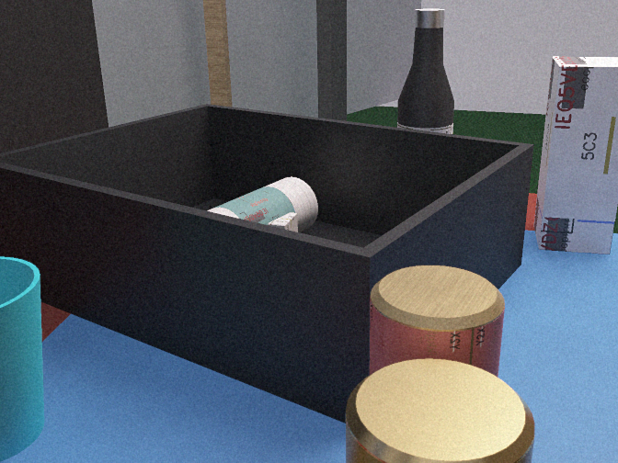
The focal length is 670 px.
How far into the scene is the box at column 583, row 152, counting from the camera? Reply in plain English. Answer: That's 24.9 inches.
Who's farther from the camera here, the point at column 48, row 406 or the point at column 86, row 292? Reply in plain English. Answer: The point at column 86, row 292 sits farther back.
does the point at column 529, row 223 sit closer to the lens than the point at column 144, row 407 does
Write 1 for yes and 0 for no. Answer: 0
What depth does the camera see the point at column 353, row 145 at? Reply in plain English. Answer: Close to 27.6 inches.
